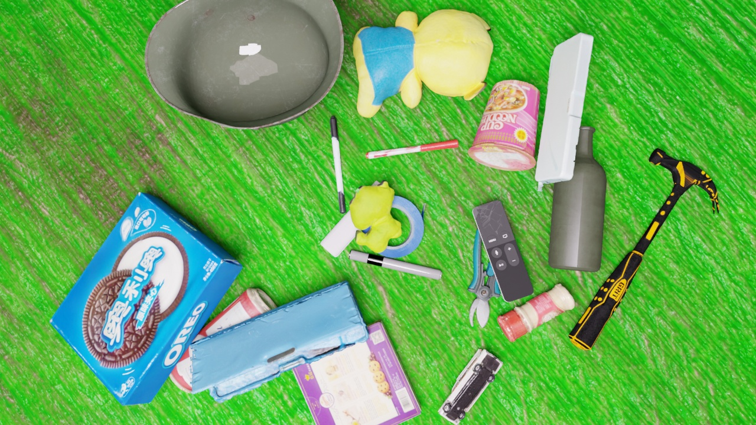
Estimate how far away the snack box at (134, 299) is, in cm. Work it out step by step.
Opposite edges: (195, 227), (94, 374)
True size ~ 25.5 cm
Size in pixels = sqrt((195 - 94)**2 + (374 - 227)**2) = 178 px
Focal length ~ 540 px
Depth = focal length * true size / size in pixels = 540 * 25.5 / 178 = 77.4 cm
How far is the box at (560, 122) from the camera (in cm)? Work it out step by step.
Opposite edges: (574, 36), (552, 183)
True size ~ 20.8 cm
Size in pixels = sqrt((574 - 552)**2 + (183 - 36)**2) = 149 px
Depth = focal length * true size / size in pixels = 540 * 20.8 / 149 = 75.4 cm
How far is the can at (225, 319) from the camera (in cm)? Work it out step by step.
Opposite edges: (173, 383), (264, 292)
True size ~ 18.8 cm
Size in pixels = sqrt((264 - 173)**2 + (383 - 292)**2) = 129 px
Depth = focal length * true size / size in pixels = 540 * 18.8 / 129 = 78.7 cm
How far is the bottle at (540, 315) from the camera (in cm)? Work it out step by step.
Opposite edges: (502, 330), (570, 293)
True size ~ 11.2 cm
Size in pixels = sqrt((570 - 502)**2 + (330 - 293)**2) = 77 px
Depth = focal length * true size / size in pixels = 540 * 11.2 / 77 = 78.5 cm
